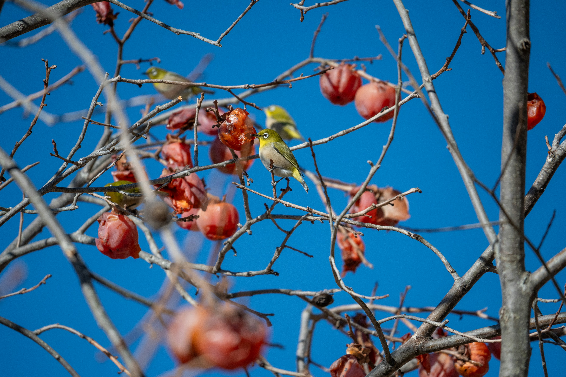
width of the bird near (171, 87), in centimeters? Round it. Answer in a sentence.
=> From the image, the width of the bird near (171, 87) is estimated at 4 cm.
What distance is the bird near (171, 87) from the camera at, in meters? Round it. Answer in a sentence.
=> The bird near (171, 87) sits 0.74 m from the camera.
